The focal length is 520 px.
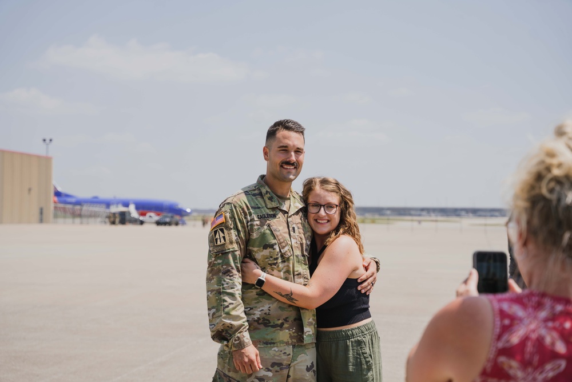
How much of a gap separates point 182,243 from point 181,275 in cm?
1461

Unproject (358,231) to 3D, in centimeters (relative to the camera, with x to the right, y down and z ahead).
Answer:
(50, 28, 362)

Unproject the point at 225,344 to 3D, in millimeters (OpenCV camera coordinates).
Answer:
(-368, 936, 3201)

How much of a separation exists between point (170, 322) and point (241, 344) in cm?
614

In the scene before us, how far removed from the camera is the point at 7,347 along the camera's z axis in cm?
726

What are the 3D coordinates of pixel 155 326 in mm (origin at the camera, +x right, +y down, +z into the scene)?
(-2129, 2218, 8578)

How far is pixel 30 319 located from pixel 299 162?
24.4 feet

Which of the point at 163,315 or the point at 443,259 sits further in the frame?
the point at 443,259

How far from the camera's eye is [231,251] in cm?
327

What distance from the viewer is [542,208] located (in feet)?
4.49

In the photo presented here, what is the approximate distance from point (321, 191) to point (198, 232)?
43.7m

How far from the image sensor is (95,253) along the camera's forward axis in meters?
21.4

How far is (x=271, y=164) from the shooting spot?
3.56 m

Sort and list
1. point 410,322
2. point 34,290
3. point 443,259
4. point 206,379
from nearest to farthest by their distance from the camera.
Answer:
point 206,379 → point 410,322 → point 34,290 → point 443,259

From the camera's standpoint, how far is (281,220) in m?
3.49

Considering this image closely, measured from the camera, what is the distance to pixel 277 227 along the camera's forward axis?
11.3 ft

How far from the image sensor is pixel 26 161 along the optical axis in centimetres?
6531

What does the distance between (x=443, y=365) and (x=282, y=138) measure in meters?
2.30

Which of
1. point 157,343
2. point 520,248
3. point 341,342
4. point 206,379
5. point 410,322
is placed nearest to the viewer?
point 520,248

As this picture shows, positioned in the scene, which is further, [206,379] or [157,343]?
[157,343]

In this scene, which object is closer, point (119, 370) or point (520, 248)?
point (520, 248)

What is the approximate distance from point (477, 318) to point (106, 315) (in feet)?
29.5

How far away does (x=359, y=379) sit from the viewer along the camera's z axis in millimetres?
3285
